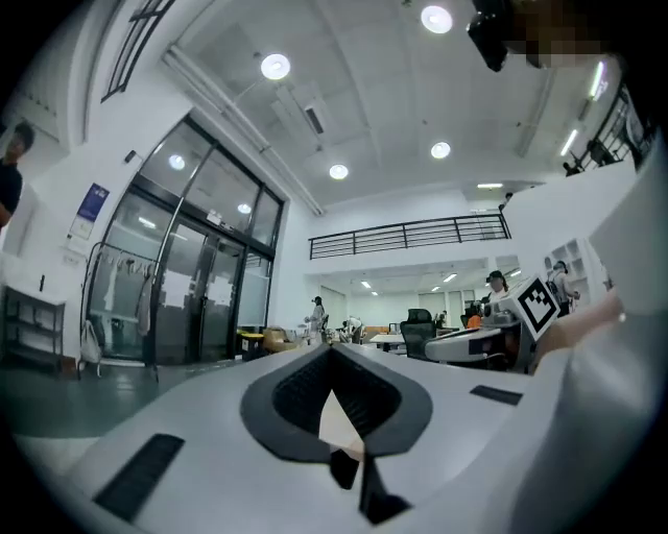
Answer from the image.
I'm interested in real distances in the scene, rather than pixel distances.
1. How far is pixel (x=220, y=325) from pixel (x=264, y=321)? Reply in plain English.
roughly 1.10m
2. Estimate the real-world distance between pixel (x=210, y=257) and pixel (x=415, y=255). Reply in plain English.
About 4.54m, straight-line.
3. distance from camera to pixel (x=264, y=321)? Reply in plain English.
I'd estimate 3.39m.
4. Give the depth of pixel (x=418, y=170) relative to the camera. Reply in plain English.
Somewhere near 4.01m.
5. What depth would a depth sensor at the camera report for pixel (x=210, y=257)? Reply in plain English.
Around 2.39m.
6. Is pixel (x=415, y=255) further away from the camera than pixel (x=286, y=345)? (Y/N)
Y
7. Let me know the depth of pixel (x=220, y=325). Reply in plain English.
Roughly 2.41m from the viewpoint.
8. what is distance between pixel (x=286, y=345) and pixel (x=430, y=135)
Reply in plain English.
It comes to 6.00m.
